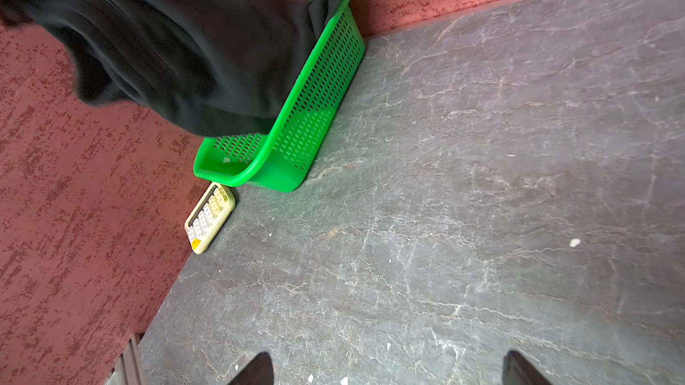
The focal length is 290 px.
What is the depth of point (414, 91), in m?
0.408
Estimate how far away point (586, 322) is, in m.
0.198
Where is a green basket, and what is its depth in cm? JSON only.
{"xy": [270, 160], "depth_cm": 40.4}
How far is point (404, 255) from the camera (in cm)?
30.6
